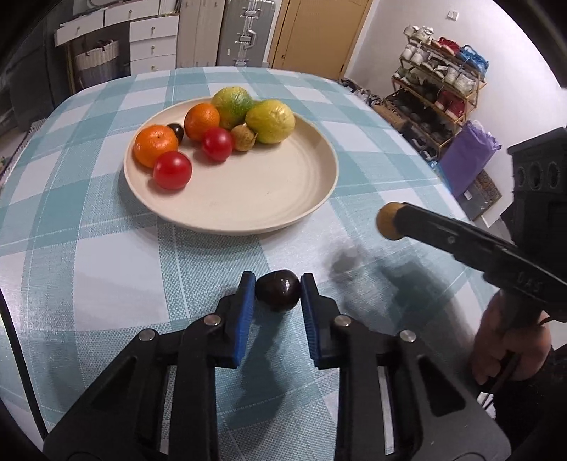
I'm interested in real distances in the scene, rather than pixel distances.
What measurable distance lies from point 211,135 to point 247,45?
1.45m

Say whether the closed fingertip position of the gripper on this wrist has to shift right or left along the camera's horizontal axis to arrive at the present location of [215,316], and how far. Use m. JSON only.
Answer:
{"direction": "left", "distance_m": 0.025}

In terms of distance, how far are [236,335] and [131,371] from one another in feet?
0.14

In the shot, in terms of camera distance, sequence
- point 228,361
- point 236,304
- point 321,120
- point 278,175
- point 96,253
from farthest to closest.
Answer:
point 321,120
point 278,175
point 96,253
point 236,304
point 228,361

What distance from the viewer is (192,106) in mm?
206

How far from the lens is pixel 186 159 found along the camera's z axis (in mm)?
146

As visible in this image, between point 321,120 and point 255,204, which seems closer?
point 255,204

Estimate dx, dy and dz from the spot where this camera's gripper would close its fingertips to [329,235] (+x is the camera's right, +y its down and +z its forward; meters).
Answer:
(0.041, -0.024, 0.038)

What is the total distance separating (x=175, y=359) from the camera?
6.4 cm

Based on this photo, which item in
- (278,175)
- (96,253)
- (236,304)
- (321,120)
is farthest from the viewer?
(321,120)

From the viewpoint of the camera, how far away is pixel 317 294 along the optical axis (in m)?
0.10

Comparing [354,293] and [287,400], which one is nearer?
[287,400]

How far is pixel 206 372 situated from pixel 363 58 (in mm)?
2445

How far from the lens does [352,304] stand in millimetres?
138

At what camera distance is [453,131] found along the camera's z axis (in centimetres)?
101.5

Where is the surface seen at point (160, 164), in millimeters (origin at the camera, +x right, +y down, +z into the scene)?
(-85, -42, 137)

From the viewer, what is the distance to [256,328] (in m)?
0.12

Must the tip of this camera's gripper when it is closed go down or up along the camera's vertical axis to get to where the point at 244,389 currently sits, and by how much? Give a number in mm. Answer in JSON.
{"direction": "down", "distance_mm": 57}

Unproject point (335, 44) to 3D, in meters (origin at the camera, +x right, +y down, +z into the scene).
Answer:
(0.556, -1.717, 1.536)

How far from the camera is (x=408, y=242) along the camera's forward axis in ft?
0.61

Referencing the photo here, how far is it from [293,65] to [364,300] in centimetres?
218.5

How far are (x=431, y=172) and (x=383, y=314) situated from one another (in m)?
0.29

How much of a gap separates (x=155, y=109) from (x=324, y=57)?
6.990 feet

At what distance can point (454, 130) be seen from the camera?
0.99 m

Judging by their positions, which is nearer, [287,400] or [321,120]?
[287,400]

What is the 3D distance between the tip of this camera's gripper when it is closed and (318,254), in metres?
0.04

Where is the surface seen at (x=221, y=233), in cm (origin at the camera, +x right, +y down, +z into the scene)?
(-3.3, 0.7, 12.4)
